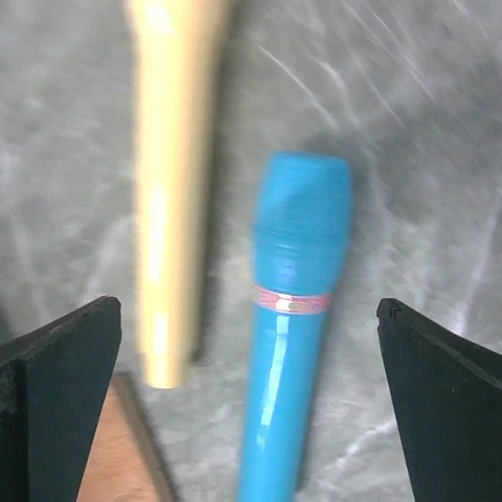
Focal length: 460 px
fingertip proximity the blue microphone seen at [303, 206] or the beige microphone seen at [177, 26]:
the blue microphone
